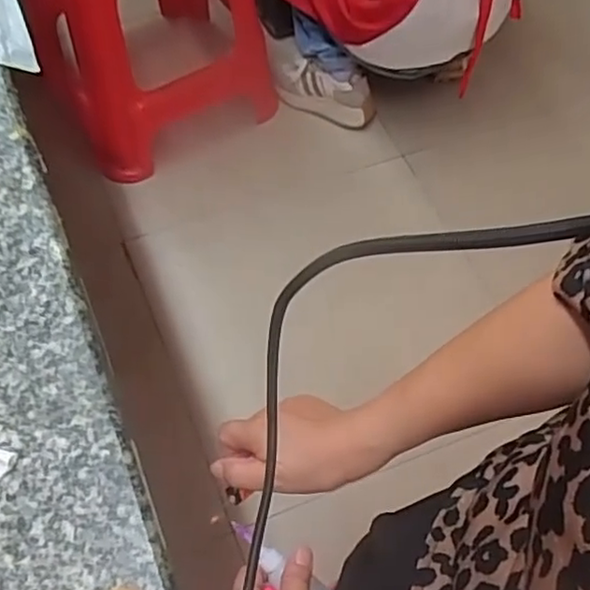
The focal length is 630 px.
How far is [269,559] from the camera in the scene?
16.93 inches

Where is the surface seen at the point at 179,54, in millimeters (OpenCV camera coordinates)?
(-282, -568, 1682)

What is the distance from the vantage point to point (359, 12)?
1.20 meters

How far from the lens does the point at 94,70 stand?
129.1 cm

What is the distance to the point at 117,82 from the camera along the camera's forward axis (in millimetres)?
1274

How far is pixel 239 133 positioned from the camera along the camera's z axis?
142.4 cm

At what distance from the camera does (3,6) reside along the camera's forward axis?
475mm

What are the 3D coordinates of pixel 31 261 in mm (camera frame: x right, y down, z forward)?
(-144, -14, 356)

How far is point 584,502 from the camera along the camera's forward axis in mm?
201

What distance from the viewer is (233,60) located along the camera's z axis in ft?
4.47

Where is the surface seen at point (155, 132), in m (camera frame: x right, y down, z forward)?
(-0.275, -0.306, 1.335)

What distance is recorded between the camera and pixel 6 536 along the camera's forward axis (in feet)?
0.90
